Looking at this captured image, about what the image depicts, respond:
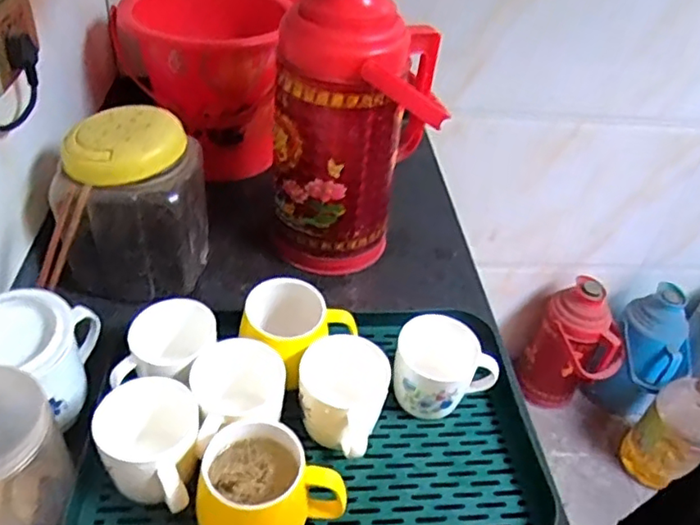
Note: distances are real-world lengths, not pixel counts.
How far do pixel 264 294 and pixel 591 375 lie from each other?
1.079 metres

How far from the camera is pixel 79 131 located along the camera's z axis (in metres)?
0.637

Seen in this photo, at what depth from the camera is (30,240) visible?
2.211 ft

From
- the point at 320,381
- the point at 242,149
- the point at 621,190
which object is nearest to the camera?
the point at 320,381

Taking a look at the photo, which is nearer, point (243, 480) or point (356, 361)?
point (243, 480)

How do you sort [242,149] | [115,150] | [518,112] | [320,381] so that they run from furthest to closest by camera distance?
[518,112] → [242,149] → [115,150] → [320,381]

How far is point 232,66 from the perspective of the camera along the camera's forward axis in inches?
31.72

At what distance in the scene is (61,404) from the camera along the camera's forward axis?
1.771 feet

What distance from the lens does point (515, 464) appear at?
57.9 centimetres

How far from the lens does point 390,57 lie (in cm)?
61.4

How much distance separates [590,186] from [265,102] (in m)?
0.817

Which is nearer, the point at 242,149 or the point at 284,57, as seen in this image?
the point at 284,57

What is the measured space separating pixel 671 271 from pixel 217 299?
1.219 m

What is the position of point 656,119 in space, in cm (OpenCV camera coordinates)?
(62.1, -29.0, 119.1)

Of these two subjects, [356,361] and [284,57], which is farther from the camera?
[284,57]

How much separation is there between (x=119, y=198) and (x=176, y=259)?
4.07 inches

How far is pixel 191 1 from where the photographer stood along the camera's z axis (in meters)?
0.877

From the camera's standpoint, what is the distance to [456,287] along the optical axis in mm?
799

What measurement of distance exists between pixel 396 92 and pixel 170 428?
0.413 m

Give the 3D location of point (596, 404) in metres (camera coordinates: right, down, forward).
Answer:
(0.661, 0.382, 1.574)

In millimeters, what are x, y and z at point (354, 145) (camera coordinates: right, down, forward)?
(5, -136, 682)

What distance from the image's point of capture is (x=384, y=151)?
2.325 ft

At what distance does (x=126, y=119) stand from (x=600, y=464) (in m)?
1.340
